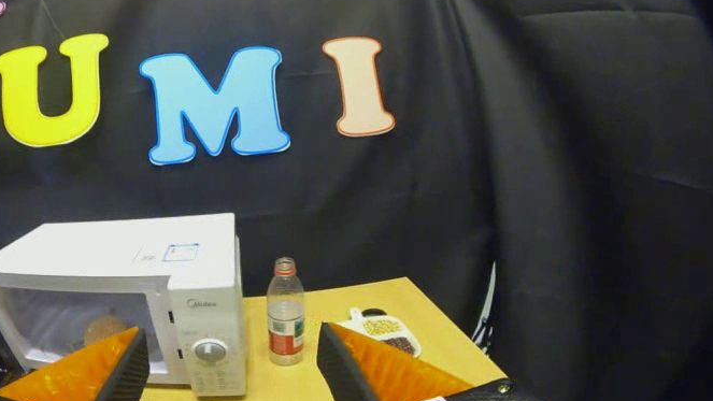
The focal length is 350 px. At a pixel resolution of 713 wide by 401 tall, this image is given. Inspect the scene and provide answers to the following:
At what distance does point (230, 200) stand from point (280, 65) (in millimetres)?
408

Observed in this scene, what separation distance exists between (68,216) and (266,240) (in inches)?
20.48

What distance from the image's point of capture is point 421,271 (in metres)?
1.01

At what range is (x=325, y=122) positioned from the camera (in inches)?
33.78

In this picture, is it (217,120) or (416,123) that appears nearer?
(217,120)

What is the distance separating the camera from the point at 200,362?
37.3cm

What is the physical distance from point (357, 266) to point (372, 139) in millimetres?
388

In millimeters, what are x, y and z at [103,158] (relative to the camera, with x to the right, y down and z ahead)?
(-586, -114, 647)

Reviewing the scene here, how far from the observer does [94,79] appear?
1.962 feet

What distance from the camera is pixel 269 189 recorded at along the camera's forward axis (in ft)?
2.72

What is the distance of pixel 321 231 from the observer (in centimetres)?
89.6

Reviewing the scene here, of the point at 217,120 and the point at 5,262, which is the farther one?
the point at 217,120

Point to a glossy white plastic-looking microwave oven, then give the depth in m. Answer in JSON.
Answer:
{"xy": [139, 268], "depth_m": 0.362}

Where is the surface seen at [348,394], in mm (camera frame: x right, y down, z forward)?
(4, 77, 107)

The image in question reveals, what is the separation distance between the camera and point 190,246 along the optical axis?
451 mm

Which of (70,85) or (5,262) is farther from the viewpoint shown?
(70,85)

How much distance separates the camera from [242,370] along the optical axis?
15.85 inches

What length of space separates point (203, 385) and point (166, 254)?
22.7 centimetres
